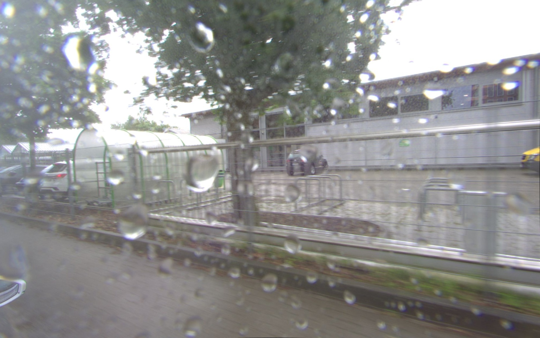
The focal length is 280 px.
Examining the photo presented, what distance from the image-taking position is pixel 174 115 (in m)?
5.46

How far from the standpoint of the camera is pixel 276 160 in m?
3.59

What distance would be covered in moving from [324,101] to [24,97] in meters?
9.41

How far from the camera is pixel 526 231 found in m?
5.15

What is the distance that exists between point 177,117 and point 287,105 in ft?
8.54

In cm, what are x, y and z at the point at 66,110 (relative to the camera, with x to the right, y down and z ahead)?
(-638, -190, 864)

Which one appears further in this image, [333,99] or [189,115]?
[189,115]

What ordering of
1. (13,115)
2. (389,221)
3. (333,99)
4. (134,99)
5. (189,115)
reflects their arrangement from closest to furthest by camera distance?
(333,99) < (134,99) < (389,221) < (13,115) < (189,115)

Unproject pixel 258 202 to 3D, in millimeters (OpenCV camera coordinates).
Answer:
(-158, 365, 3725)

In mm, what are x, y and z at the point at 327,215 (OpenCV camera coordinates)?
(1410, 987, 6788)

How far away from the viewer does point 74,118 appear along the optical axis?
31.3ft

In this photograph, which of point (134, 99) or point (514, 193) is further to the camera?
point (134, 99)

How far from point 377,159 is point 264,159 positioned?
1403 mm

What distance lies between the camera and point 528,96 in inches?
684

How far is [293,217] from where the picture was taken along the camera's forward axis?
19.8 ft

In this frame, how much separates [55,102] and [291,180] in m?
8.64

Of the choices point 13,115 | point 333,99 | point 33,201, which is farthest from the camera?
point 13,115

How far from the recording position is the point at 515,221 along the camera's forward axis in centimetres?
238

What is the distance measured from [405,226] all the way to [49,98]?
10.3 metres

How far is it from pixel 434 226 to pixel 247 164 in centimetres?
423

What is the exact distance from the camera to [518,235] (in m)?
4.85

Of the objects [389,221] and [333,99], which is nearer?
[333,99]

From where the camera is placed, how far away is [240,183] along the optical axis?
423 centimetres
